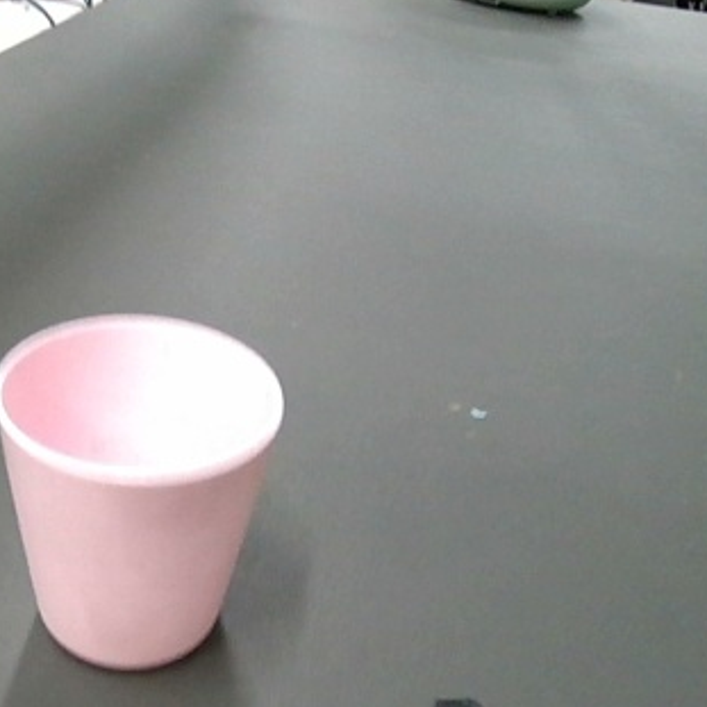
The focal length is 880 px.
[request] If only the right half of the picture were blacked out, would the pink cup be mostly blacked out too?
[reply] no
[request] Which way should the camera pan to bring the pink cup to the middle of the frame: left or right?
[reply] left
